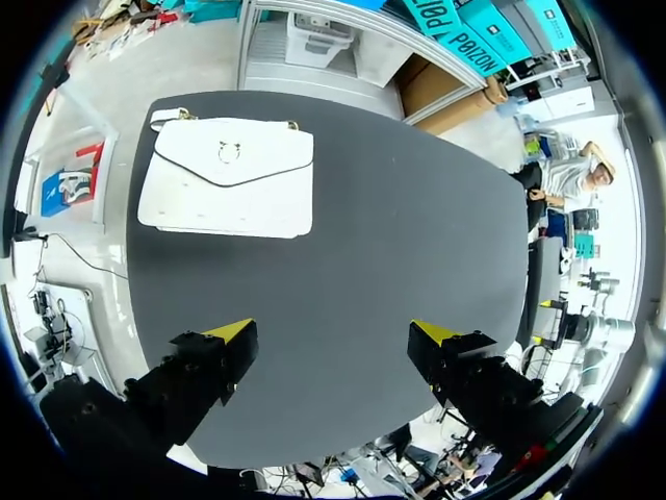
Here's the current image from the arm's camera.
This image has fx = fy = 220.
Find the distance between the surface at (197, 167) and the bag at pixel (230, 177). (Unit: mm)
41 mm.
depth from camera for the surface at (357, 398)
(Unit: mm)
343 mm.
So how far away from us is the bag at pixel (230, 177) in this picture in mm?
204 mm.
